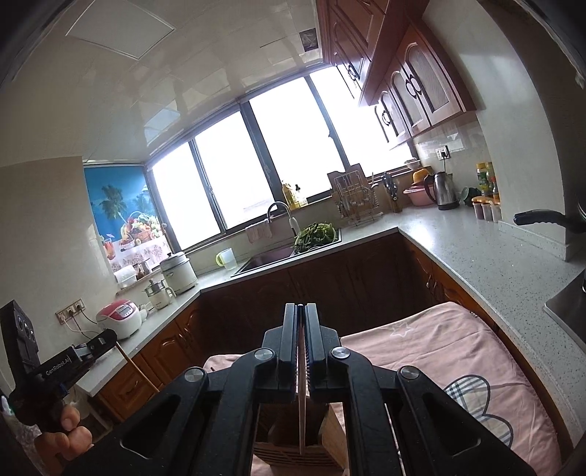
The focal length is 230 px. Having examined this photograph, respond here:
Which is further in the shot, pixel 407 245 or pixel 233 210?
pixel 233 210

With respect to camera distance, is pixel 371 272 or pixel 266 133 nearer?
pixel 371 272

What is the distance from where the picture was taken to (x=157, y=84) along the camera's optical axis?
991 mm

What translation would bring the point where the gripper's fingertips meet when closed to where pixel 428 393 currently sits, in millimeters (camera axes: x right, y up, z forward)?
(42, -10, -76)

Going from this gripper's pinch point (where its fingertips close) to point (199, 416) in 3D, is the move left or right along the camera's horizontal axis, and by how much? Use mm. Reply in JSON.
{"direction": "left", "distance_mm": 32}

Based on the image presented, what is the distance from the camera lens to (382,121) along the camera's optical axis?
1.41 metres

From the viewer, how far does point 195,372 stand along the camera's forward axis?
2.56 inches

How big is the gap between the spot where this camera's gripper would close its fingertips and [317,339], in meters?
0.04

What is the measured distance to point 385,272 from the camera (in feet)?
4.20

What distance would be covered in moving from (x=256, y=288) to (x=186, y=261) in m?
0.69

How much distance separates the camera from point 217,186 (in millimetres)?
2096

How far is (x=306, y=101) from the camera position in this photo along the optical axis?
68.39 inches

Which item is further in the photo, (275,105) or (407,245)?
(275,105)

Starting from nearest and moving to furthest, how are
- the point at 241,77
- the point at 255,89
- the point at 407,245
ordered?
the point at 407,245, the point at 241,77, the point at 255,89

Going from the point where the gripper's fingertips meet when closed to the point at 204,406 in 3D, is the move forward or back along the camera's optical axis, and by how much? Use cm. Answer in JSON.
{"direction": "back", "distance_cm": 7.1}

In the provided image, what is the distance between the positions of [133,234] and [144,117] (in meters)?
1.10

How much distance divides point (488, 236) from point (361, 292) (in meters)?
0.86

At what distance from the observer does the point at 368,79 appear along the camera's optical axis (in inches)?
39.08

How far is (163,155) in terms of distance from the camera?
79.76 inches

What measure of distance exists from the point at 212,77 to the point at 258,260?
1530mm

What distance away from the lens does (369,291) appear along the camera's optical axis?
1.34 metres

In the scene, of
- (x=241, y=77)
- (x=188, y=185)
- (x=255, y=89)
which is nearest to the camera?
(x=241, y=77)

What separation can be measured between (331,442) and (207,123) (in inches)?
96.74

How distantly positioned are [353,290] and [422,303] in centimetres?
43.8

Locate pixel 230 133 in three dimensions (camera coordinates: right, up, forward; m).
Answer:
(-0.653, 1.145, 1.921)

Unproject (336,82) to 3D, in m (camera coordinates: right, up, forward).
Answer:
(0.352, 1.557, 1.635)

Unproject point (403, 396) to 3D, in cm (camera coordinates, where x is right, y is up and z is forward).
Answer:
(3.5, -4.8, 5.6)
